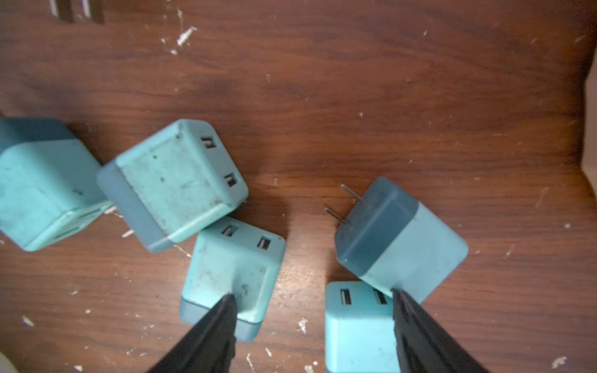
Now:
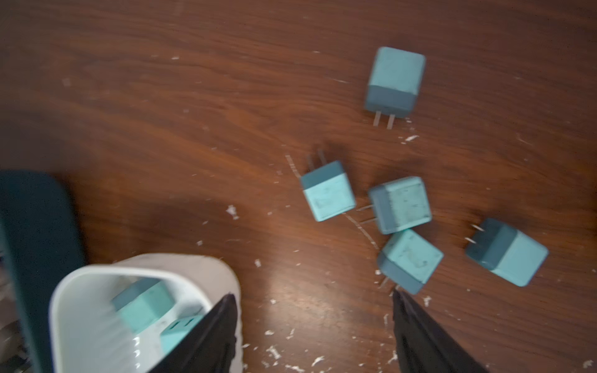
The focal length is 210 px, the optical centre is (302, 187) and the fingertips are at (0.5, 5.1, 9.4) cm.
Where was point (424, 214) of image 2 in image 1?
[213, 198]
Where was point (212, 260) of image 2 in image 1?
out of view
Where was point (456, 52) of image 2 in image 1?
out of view
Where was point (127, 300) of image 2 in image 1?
out of view
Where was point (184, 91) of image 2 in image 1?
out of view
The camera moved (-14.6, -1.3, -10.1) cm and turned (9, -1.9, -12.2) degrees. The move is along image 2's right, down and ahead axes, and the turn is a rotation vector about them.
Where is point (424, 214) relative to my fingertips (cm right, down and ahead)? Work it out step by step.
In image 1: (213, 198)
Lens distortion: small
With the camera's turn undone = (213, 198) rotated by (-9, 1.9, 12.2) degrees = (216, 212)
Disparity in x = 216 - 424 = -208 px
Pixels from centre = 216 - 302 = -86 px
Depth = (focal length * move right - pixels from centre * move ahead) / disparity = (210 * (-14.6) - (-86) * (-10.1)) / (-208) = (-3066 - 868.6) / (-208) = -3934.6 / (-208) = 18.9 cm
Right of the camera = (x - centre x) * depth / focal length = (424 - 302) * 18.9 / 210 = 11.0 cm
Down from the camera = (y - centre y) * depth / focal length = (214 - 187) * 18.9 / 210 = 2.4 cm
From the fingertips = (right, down, depth) - fingertips = (11.0, 2.4, 18.9) - (0.5, 5.1, 9.4) = (10.5, -2.7, 9.5) cm
Would the fingertips close on that exact spot? no
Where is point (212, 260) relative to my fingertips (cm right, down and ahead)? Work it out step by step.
In image 1: out of view, so can't triangulate
Depth: about 23.2 cm
Right of the camera: about -10.1 cm
Down from the camera: about 7.6 cm
From the fingertips = (right, down, depth) - fingertips = (-10.1, 7.6, 23.2) - (0.5, 5.1, 9.4) = (-10.6, 2.5, 13.8) cm
Would the fingertips close on that exact spot? no
